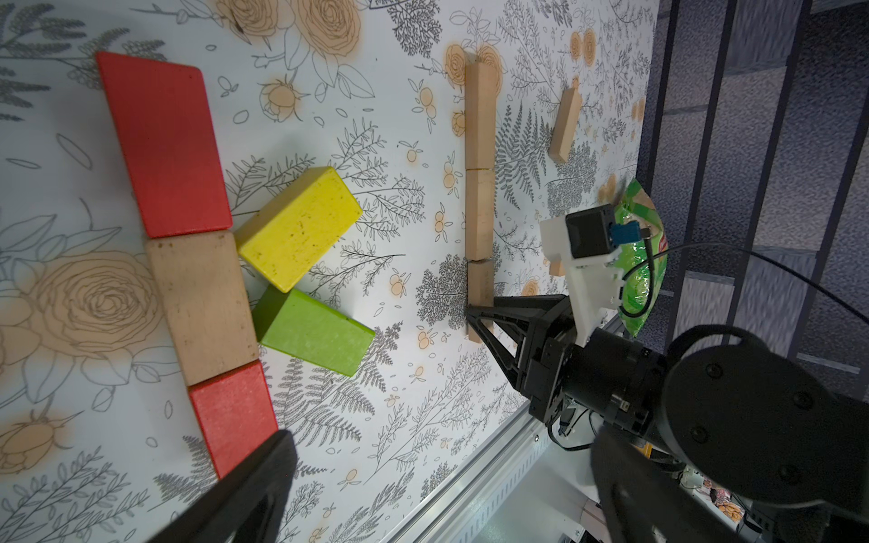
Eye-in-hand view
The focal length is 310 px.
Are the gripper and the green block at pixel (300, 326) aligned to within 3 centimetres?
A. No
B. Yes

A

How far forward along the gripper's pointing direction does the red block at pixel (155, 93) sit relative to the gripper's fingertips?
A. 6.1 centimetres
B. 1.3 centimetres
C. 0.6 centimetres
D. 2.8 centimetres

A

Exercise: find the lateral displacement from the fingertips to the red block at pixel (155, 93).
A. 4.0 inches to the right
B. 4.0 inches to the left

B

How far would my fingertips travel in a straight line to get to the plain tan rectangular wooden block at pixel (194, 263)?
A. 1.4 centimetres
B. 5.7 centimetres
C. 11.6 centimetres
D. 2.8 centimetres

C

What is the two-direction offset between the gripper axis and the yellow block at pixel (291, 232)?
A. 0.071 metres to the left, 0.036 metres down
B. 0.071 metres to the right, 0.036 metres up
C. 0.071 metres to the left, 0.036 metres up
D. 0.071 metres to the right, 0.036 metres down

C

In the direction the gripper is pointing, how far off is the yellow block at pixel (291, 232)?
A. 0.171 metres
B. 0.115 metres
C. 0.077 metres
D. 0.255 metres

C

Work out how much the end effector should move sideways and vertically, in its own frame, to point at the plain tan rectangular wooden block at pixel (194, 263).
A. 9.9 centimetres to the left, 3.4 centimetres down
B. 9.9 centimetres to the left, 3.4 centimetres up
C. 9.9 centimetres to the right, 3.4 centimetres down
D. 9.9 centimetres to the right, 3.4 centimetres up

B

